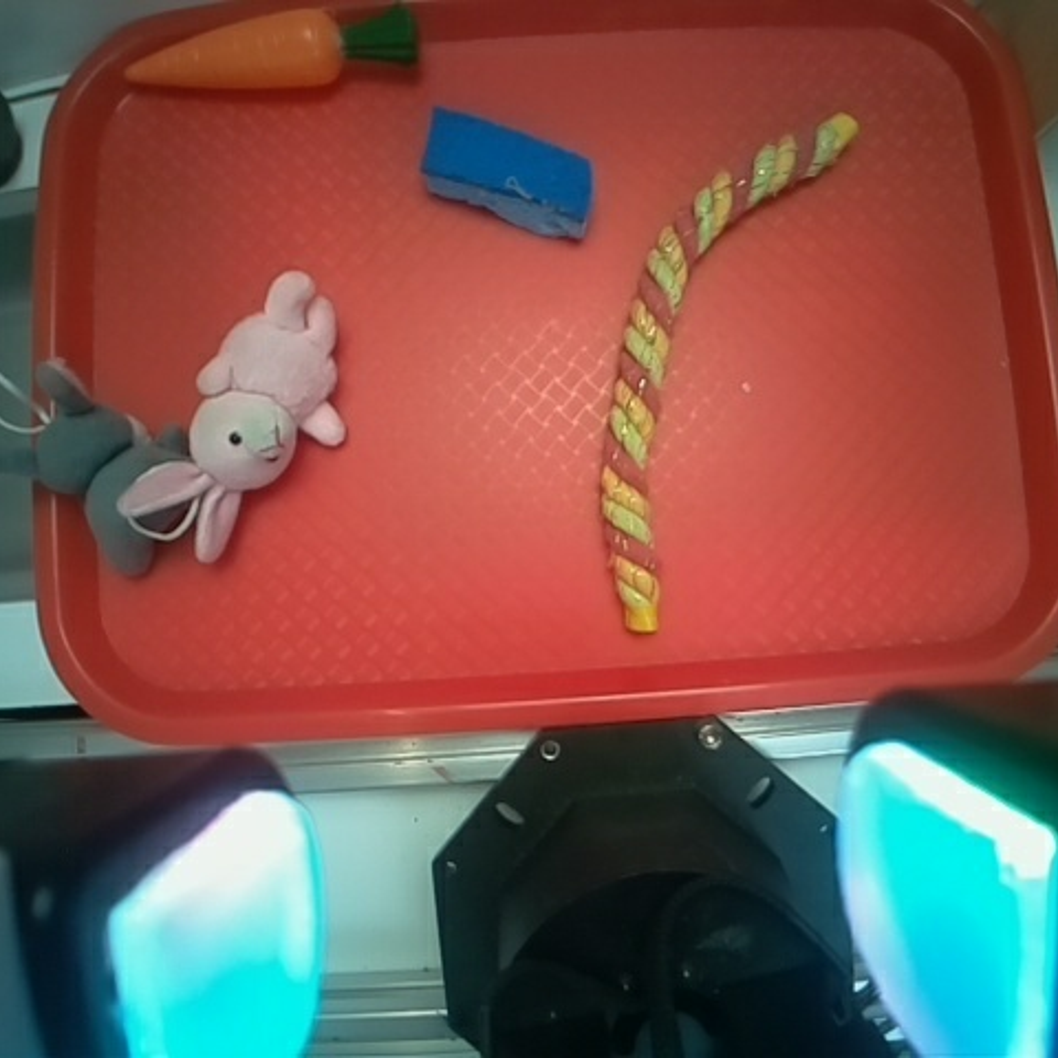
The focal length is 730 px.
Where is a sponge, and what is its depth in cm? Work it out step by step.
Location: (505, 168)
Endpoints: (427, 146), (590, 206)
Span in pixels = sqrt((590 - 427)^2 + (206 - 146)^2) = 174 px
Real span ≈ 6.8 cm
Depth = focal length * real span / span in pixels = 730 * 6.8 / 174 = 28.5 cm
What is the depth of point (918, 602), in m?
0.284
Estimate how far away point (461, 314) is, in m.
0.288
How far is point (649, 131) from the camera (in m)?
0.293
